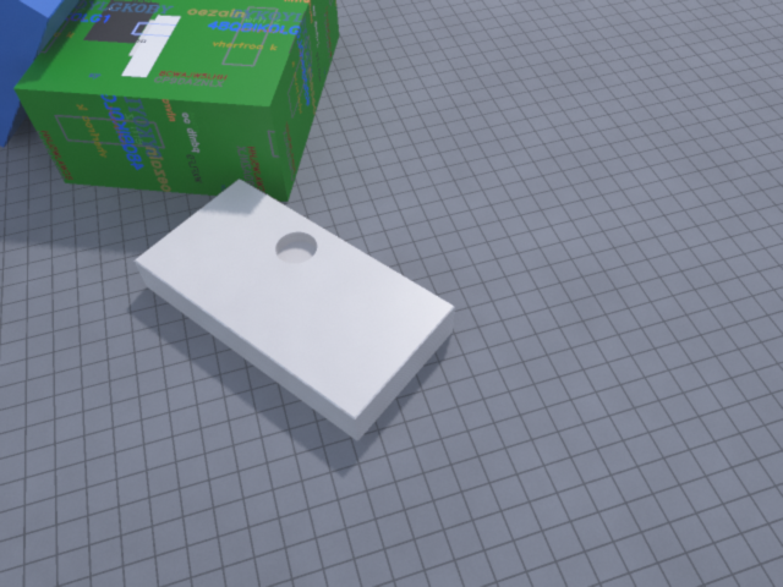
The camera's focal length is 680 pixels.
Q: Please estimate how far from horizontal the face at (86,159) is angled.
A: Around 90 deg
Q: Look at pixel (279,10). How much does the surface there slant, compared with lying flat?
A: Around 0 deg
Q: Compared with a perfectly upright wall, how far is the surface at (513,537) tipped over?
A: Around 90 deg
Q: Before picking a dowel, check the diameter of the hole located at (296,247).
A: Around 17mm
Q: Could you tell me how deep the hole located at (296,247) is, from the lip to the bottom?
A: Around 6mm
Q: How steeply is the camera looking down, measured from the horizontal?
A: Around 53 deg
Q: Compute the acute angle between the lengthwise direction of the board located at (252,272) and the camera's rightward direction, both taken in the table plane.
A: Around 38 deg
